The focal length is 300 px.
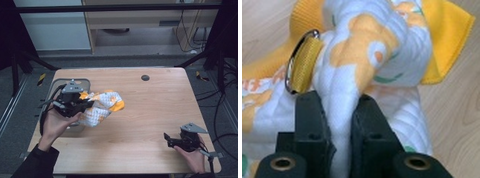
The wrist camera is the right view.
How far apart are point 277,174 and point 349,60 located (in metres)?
0.050

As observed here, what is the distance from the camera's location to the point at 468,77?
1.385 feet

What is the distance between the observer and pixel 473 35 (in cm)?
46.4

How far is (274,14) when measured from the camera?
43.9cm

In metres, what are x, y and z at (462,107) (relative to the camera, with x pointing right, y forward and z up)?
(0.119, 0.396, -0.023)

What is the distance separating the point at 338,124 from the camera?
0.093 meters

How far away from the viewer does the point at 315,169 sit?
7.8 cm

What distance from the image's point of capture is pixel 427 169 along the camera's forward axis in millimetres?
72

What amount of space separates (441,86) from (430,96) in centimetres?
2.2

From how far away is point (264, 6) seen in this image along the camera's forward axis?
1.462 ft

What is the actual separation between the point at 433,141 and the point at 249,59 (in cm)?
25.3

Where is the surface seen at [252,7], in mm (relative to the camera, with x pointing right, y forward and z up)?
(-165, 441, 124)

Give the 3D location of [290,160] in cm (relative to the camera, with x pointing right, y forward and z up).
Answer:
(-1.7, 7.1, -1.7)

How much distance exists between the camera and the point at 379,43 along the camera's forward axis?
0.366 ft

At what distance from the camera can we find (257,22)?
0.426 metres
